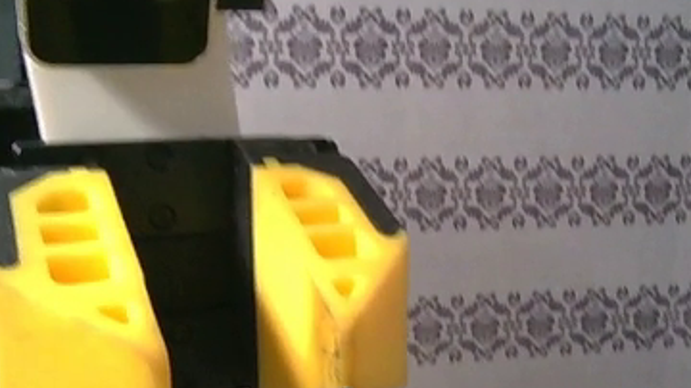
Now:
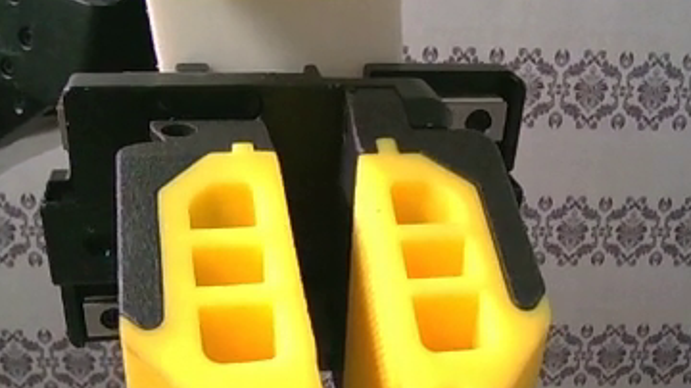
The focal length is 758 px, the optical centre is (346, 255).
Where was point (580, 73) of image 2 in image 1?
[479, 178]
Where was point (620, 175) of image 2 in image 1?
[526, 271]
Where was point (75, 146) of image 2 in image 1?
moved
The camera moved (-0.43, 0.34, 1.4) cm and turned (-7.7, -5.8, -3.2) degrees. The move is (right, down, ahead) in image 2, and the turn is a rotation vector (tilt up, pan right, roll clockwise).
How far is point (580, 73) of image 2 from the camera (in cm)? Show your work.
Match in image 1: (479, 178)
Lens distortion: small
Without the rotation = (479, 178) rotated by (7.7, 5.8, 3.2) degrees = (571, 80)
Shift in x = 571 − 580 = -9 px, too small to triangulate
Estimated depth ≈ 67.8 cm
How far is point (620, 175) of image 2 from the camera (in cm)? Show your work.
Match in image 1: (526, 271)
Lens distortion: small
Without the rotation = (526, 271) rotated by (7.7, 5.8, 3.2) degrees = (612, 180)
Shift in x = 612 − 620 = -8 px, too small to triangulate
Estimated depth ≈ 71.5 cm
